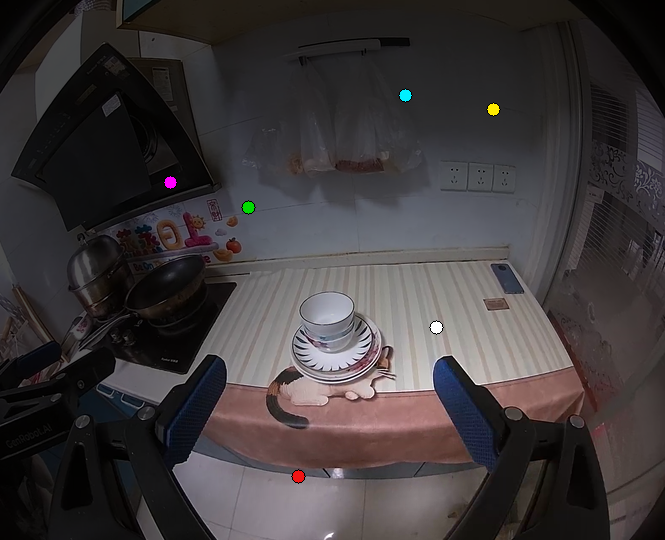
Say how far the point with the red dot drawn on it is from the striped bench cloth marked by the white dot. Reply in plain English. 38.6 inches
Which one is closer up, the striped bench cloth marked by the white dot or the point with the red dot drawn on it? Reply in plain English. The nearer one is the striped bench cloth marked by the white dot.
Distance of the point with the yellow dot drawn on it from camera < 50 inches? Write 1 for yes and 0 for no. 1
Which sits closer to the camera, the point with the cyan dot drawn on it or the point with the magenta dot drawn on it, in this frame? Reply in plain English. It's the point with the cyan dot drawn on it.
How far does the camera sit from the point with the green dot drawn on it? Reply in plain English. It's about 33.6 inches away.
